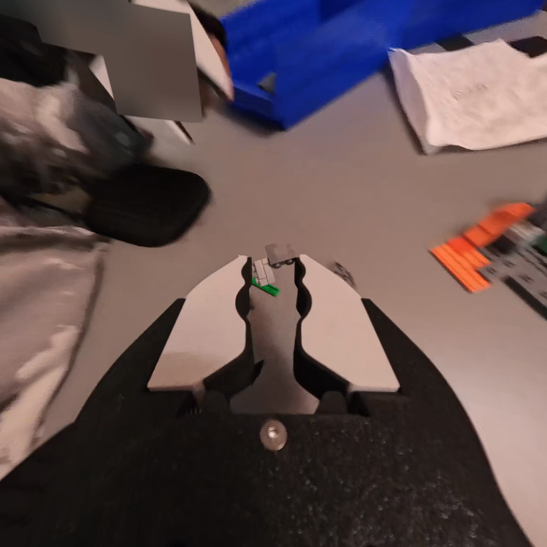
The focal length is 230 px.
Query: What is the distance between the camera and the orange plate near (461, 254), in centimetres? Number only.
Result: 21.3
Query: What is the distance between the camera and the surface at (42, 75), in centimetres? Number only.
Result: 67.2
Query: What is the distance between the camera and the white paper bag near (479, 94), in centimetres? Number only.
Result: 32.6
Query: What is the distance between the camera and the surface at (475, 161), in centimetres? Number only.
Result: 27.3
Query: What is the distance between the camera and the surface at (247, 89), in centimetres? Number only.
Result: 35.5
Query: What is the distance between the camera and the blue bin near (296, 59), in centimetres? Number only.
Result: 29.3
